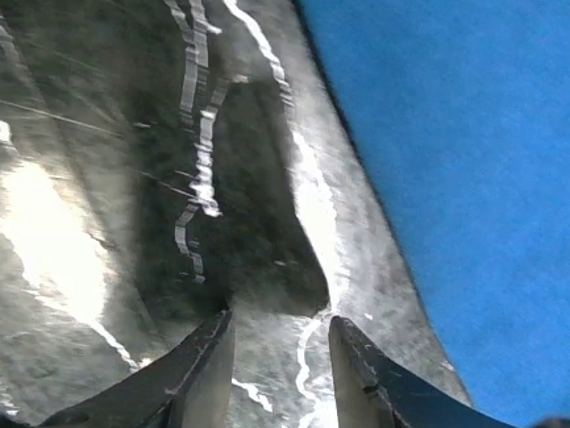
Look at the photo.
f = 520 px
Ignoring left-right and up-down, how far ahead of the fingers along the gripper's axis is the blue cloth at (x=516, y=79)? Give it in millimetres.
32
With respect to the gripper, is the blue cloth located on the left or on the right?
right
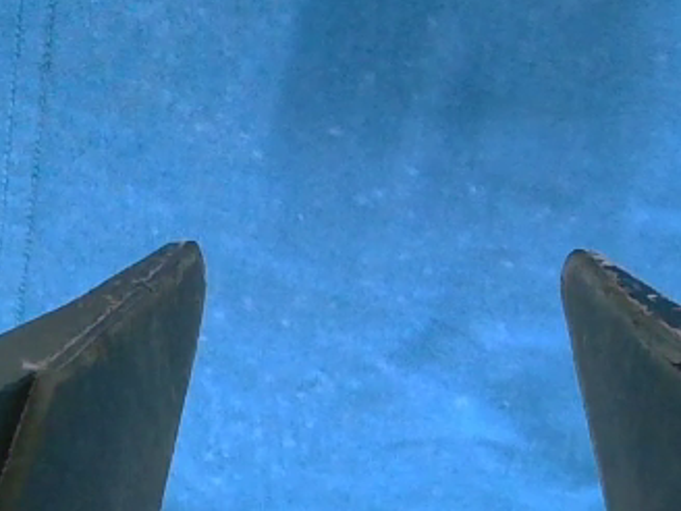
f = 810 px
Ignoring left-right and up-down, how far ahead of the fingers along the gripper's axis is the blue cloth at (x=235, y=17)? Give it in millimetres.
52
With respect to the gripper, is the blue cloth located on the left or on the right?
left
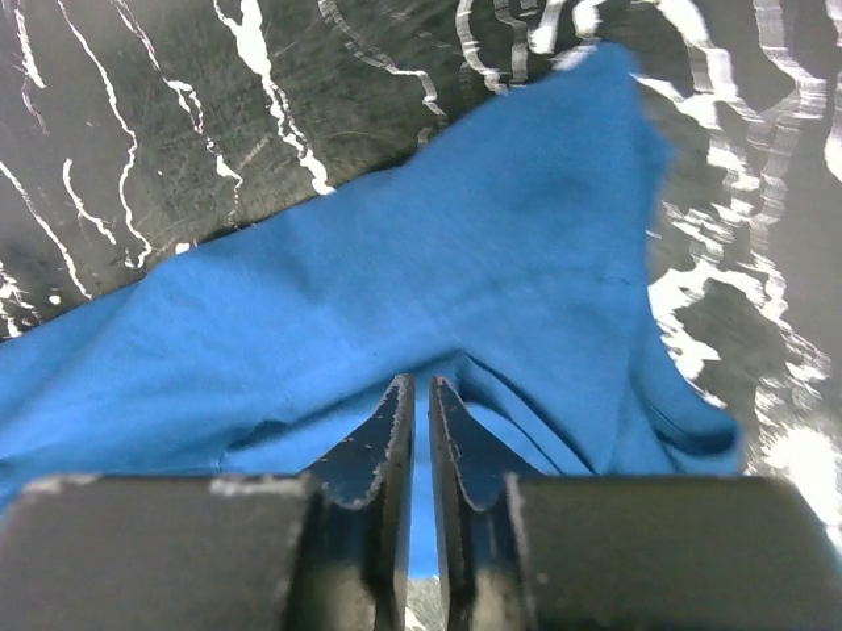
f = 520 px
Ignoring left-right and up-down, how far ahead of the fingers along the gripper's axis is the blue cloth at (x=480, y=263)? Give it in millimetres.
63
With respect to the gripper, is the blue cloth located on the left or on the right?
right
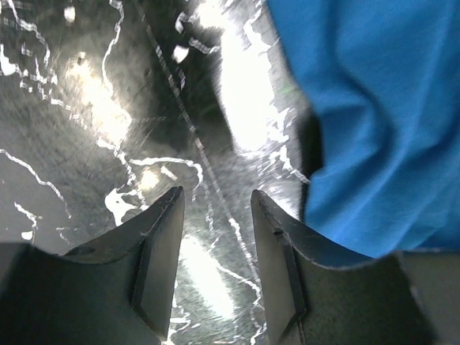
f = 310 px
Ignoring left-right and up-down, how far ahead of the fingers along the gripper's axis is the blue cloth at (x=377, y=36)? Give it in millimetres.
47
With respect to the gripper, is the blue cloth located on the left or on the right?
right
